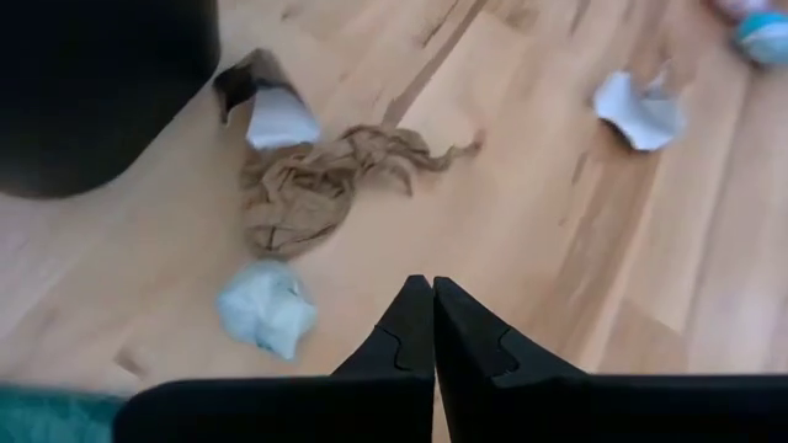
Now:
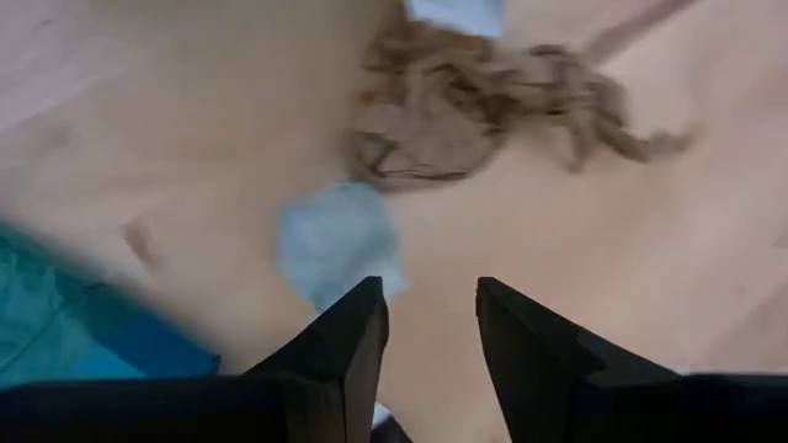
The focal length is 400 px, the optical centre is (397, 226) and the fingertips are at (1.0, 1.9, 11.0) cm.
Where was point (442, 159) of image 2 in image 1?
[311, 223]
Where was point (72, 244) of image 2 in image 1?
[82, 382]
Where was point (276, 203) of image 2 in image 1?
[211, 295]
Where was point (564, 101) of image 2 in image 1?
[365, 159]
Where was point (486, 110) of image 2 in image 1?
[331, 181]
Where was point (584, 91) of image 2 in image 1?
[391, 143]
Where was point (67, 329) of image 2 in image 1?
[98, 430]
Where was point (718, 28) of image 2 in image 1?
[465, 70]
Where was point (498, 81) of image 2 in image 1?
[320, 164]
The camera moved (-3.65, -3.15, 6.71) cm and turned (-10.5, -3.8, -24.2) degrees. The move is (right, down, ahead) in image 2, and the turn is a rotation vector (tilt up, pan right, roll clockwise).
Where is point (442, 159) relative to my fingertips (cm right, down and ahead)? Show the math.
Same point in image 1: (311, 223)
Lens distortion: small
Corrected for the turn = (311, 223) rotated by (10.5, 3.8, 24.2) degrees = (360, 121)
Shift in x = 360 - 442 = -82 px
Pixels from centre = 360 - 397 = -37 px
Depth = (focal length * move right - pixels from centre * move ahead) / shift = (400 * (-3.65) - (-37) * 6.71) / (-82) = (-1460 - (-248.27)) / (-82) = -1211.73 / (-82) = 14.8 cm
Right of the camera = (x - centre x) * depth / focal length = (442 - 397) * 14.8 / 400 = 1.7 cm
Down from the camera = (y - centre y) * depth / focal length = (159 - 226) * 14.8 / 400 = -2.5 cm
Offset = (right, down, depth) - fingertips = (1.7, -2.5, 14.8) - (1.0, 1.9, 11.0) = (0.7, -4.4, 3.8) cm
Is that point where the fingertips would close? no
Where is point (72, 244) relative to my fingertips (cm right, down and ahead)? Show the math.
Same point in image 1: (82, 382)
Lens distortion: small
Corrected for the turn = (82, 382) rotated by (10.5, 3.8, 24.2) degrees = (110, 174)
Shift in y = 174 - 244 = -70 px
Pixels from centre = 174 - 226 = -52 px
Depth = (focal length * move down - pixels from centre * move ahead) / shift = (400 * (-3.15) - (-52) * 6.71) / (-70) = (-1260 - (-348.92)) / (-70) = -911.08 / (-70) = 13.0 cm
Right of the camera = (x - centre x) * depth / focal length = (72 - 397) * 13.0 / 400 = -10.6 cm
Down from the camera = (y - centre y) * depth / focal length = (244 - 226) * 13.0 / 400 = 0.6 cm
Offset = (right, down, depth) - fingertips = (-10.6, 0.6, 13.0) - (1.0, 1.9, 11.0) = (-11.6, -1.3, 2.0) cm
Is that point where the fingertips would close? no
